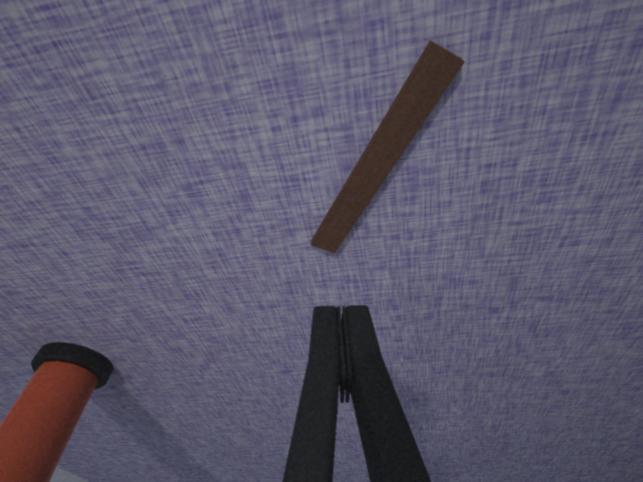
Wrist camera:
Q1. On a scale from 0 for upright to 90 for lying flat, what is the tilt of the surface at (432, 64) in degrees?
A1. 90 deg

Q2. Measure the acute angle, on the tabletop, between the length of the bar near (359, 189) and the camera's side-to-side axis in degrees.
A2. 65 deg

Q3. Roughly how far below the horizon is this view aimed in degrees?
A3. 48 deg

